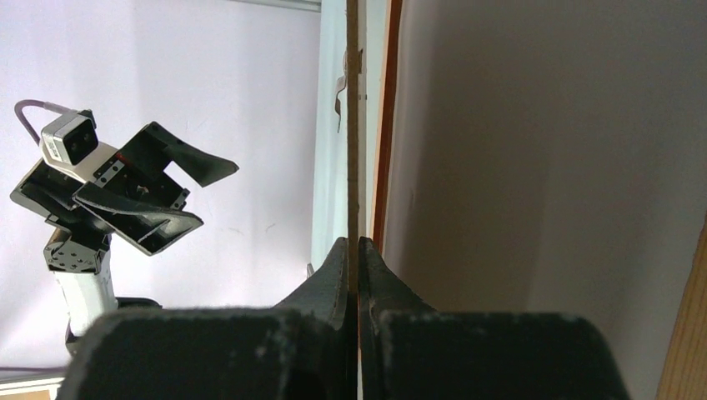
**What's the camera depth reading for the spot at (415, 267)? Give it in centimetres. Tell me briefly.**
Maybe 33.0 cm.

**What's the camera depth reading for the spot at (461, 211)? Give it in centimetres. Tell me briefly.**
Maybe 25.8 cm.

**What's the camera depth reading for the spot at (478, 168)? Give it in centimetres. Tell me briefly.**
Maybe 23.9 cm.

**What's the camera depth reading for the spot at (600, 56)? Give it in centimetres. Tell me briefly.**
Maybe 15.4 cm.

